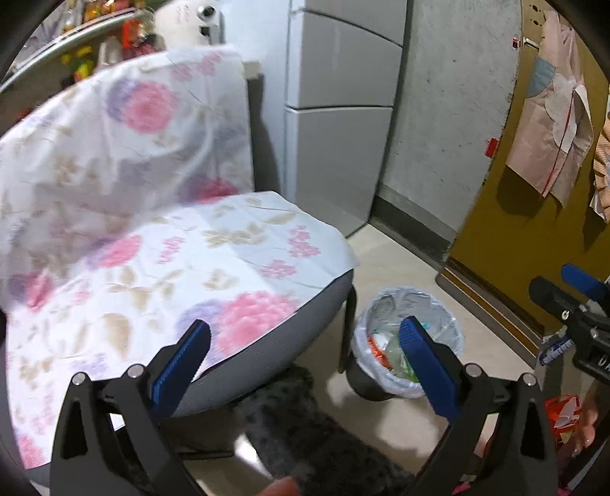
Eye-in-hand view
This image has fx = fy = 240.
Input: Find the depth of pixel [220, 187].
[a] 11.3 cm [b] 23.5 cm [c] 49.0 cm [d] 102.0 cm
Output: c
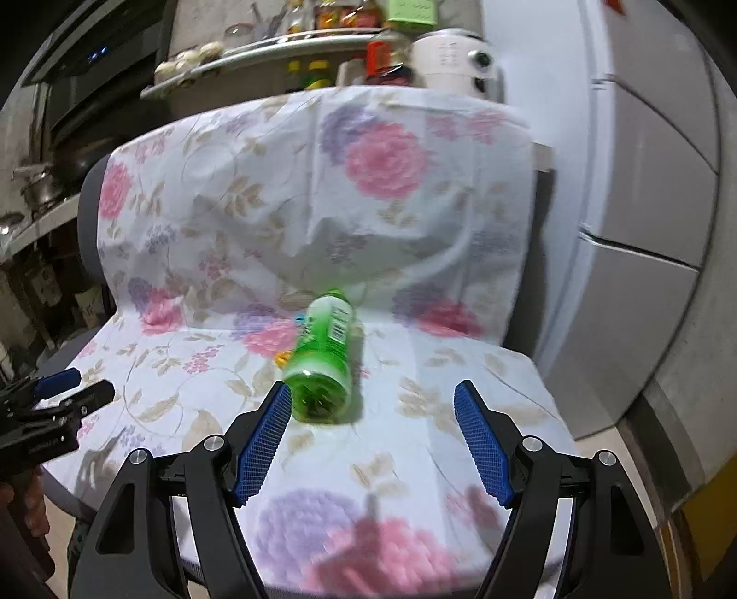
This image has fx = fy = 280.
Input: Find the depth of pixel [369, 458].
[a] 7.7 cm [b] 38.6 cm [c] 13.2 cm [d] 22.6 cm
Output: d
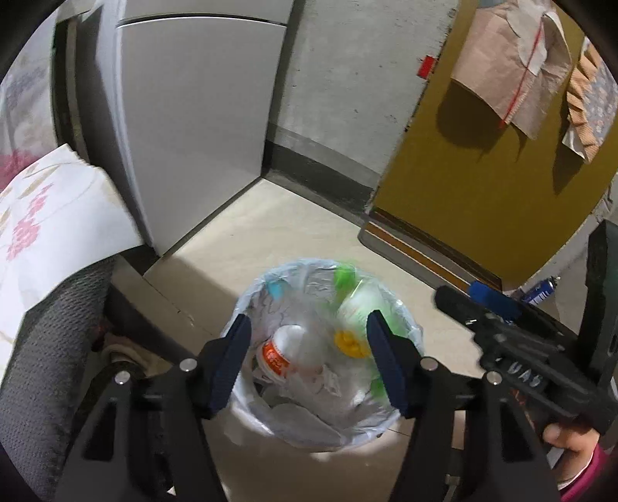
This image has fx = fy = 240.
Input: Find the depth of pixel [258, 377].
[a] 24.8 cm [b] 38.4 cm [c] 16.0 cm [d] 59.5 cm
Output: b
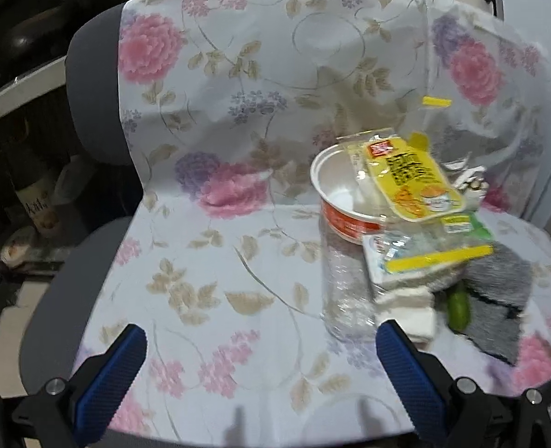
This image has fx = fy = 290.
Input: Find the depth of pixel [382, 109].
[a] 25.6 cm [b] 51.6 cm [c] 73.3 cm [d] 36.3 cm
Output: d
